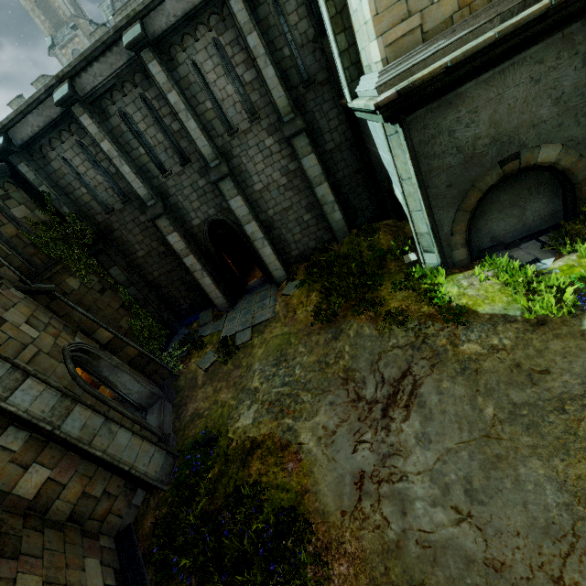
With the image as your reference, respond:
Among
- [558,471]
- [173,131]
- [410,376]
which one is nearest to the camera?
[558,471]

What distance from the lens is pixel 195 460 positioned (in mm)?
8039

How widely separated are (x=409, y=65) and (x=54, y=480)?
11.9 meters

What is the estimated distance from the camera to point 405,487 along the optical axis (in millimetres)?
5293

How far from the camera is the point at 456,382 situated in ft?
20.5

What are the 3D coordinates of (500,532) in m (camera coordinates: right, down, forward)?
(3.05, 3.52, 4.31)

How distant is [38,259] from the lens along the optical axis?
1116cm

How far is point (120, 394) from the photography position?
35.7ft

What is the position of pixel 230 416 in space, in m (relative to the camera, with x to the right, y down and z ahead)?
(-1.88, 3.69, 8.79)

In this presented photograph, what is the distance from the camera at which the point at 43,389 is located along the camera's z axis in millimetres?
6648

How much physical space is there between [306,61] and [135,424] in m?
13.0

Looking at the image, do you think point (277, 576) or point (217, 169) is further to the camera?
point (217, 169)

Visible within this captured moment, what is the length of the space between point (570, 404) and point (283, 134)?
34.9 ft

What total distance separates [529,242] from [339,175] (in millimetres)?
6815

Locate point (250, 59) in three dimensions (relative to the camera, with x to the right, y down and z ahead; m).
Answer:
(-1.44, -7.90, 9.93)

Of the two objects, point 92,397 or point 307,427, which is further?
point 92,397

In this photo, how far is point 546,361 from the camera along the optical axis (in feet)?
18.6

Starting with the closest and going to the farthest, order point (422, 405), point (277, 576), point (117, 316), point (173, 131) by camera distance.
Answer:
point (277, 576), point (422, 405), point (173, 131), point (117, 316)

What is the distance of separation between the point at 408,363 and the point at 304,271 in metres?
6.62

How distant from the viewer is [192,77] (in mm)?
10180

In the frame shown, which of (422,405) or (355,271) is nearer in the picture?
(422,405)

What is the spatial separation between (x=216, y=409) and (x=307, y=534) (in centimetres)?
493

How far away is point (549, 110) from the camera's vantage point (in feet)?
21.1
